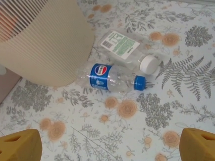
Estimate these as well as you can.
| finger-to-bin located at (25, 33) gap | 33.2 centimetres. |
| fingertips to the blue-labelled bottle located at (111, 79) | 30.9 centimetres. |
